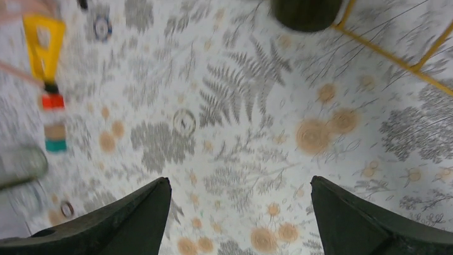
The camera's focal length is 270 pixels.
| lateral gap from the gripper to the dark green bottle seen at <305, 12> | right 0.063 metres |
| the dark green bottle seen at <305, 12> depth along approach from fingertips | 0.194 metres |
